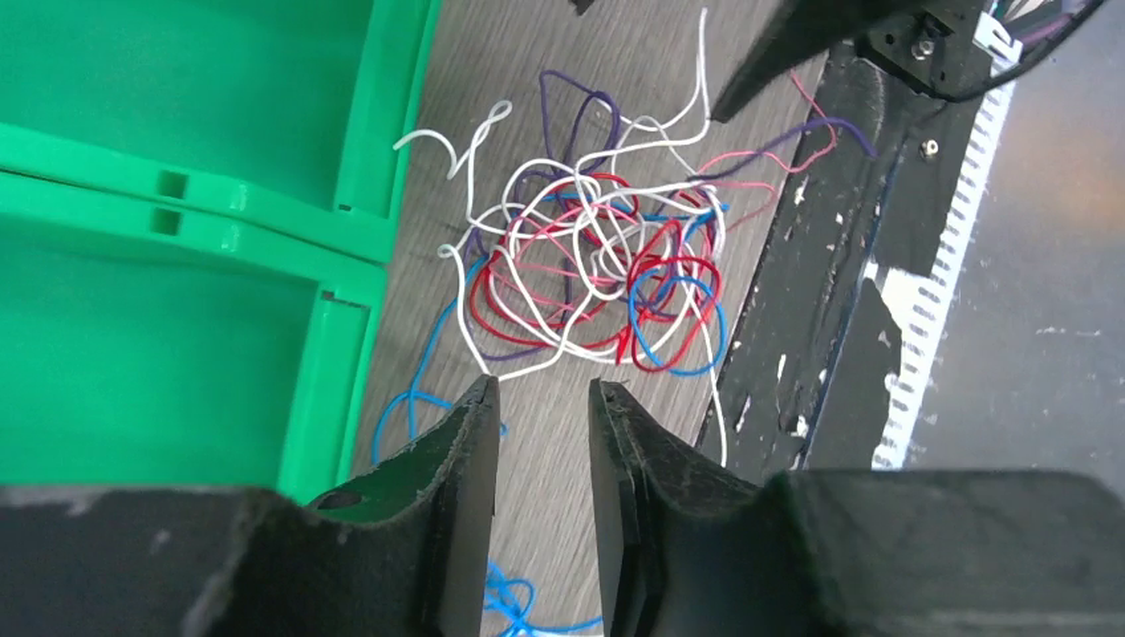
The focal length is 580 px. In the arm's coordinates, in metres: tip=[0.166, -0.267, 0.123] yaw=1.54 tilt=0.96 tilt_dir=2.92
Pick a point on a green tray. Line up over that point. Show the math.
Green tray: at (224, 106)
Spot straight below the gripper: (488, 377)
Gap right in the picture ≈ -0.105 m
Gap up in the picture ≈ 0.106 m
Picture right, in the arm's axes = (cos(yaw), sin(yaw)) = (cos(1.54), sin(1.54)) = (0.031, 1.000)
Picture up, in the arm's axes = (-sin(yaw), cos(yaw)) = (-1.000, 0.031)
Move = gap right × picture right + gap up × picture up = -0.105 × (0.031, 1.000) + 0.106 × (-1.000, 0.031) = (-0.109, -0.102) m
New position = tip + move = (0.166, -0.267) + (-0.109, -0.102) = (0.057, -0.369) m
Distance to move = √((-0.109)² + (-0.102)²) = 0.149 m
Already lined up (within 0.02 m)? 0.149 ≥ 0.02, so no
